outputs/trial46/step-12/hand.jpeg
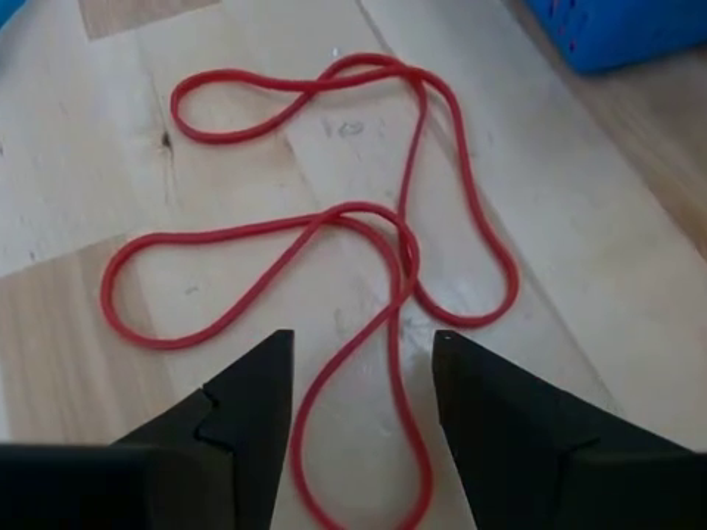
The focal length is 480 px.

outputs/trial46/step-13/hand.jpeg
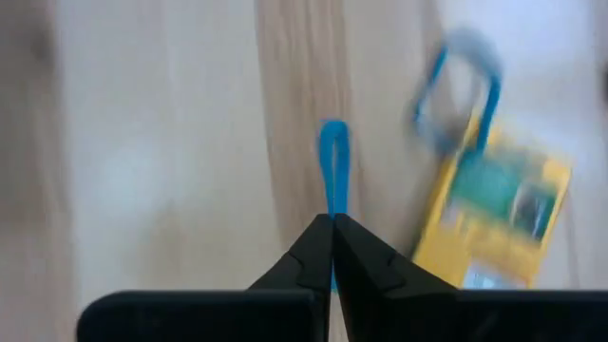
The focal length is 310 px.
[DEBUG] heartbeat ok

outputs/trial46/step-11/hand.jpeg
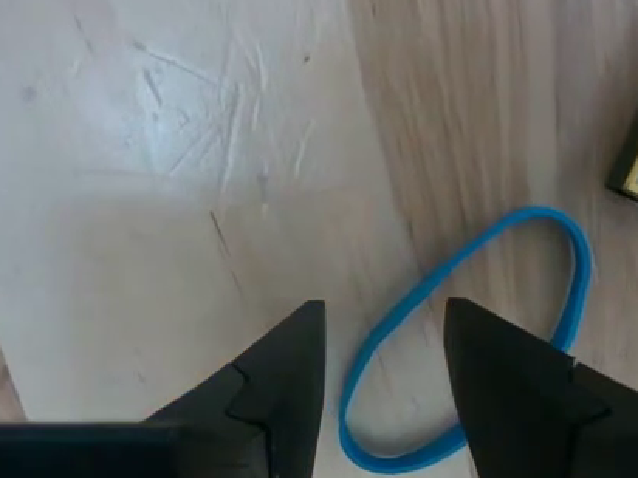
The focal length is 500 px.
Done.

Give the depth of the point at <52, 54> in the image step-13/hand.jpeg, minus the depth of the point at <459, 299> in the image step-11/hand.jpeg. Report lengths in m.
0.026

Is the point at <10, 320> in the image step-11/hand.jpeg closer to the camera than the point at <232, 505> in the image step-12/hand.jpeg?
No

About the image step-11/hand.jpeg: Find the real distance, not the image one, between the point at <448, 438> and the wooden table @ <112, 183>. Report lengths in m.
0.094

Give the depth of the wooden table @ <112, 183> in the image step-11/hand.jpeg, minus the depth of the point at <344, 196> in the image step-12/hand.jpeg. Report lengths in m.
-0.029

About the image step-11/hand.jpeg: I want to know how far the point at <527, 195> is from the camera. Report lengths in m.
0.105

